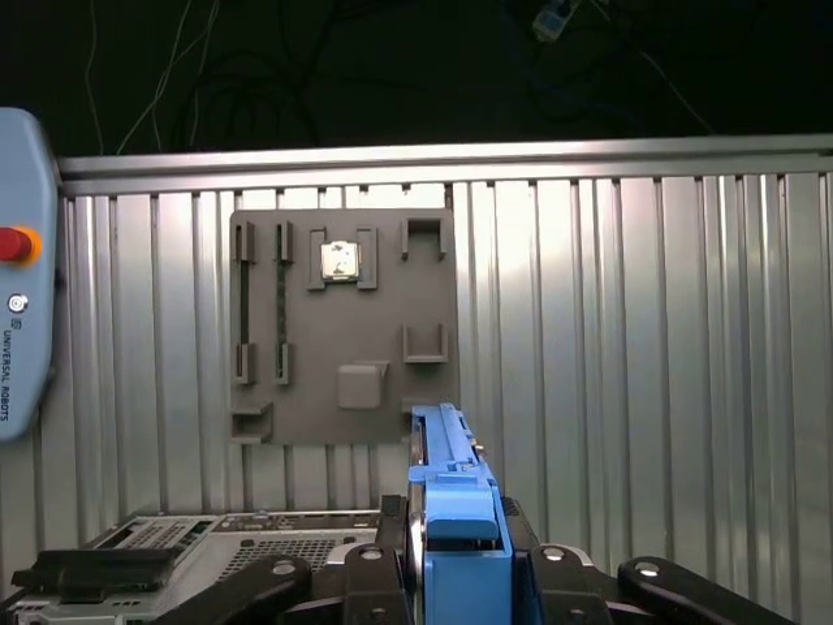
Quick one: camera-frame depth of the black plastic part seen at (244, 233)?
The distance between the lens and the black plastic part seen at (244, 233) is 45.7 cm.

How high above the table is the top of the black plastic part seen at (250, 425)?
Measured up from the table, the highest point of the black plastic part seen at (250, 425) is at 4.6 cm.

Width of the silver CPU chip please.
Measured across, the silver CPU chip comes to 3.4 cm.

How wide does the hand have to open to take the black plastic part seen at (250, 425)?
Edge to edge, the black plastic part seen at (250, 425) spans 3.3 cm.

